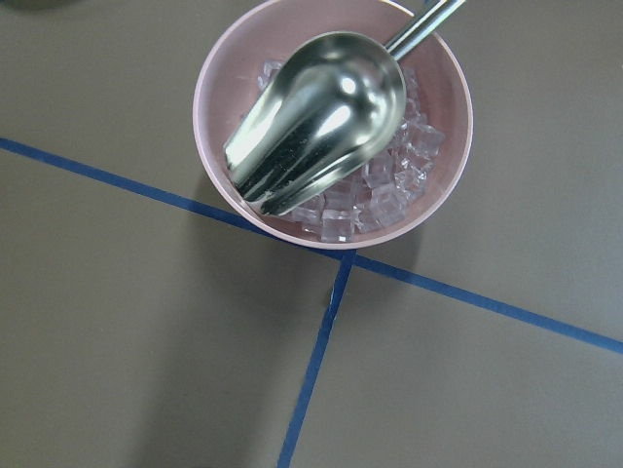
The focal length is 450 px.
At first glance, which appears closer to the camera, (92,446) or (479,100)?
(92,446)

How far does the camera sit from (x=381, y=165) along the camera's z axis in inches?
14.40

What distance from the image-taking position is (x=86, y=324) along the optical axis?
1.248 feet

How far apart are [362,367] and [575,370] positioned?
0.606 ft

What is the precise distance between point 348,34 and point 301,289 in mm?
207

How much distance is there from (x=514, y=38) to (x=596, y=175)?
15.7 cm

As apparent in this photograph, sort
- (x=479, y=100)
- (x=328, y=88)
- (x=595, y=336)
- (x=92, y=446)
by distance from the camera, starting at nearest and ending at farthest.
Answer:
(x=328, y=88), (x=92, y=446), (x=595, y=336), (x=479, y=100)

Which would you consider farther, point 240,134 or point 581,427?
point 581,427

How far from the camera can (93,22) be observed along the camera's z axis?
43.5 cm

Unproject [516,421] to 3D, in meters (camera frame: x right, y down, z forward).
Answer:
(0.171, 0.159, 0.377)

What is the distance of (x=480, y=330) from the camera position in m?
0.391

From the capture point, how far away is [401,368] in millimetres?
382

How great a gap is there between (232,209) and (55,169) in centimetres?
16.3

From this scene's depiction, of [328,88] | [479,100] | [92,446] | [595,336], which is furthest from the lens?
[479,100]

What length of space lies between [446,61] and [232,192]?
7.49 inches

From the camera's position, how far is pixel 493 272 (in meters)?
0.401

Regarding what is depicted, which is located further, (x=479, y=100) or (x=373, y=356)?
(x=479, y=100)

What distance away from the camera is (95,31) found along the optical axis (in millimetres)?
433

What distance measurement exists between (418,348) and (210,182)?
234mm

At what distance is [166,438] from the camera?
365mm

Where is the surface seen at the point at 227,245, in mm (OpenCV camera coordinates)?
(-75, 11, 398)

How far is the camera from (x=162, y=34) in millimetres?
434

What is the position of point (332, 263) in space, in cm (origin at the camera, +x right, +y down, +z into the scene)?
(1.7, 2.8, 39.8)
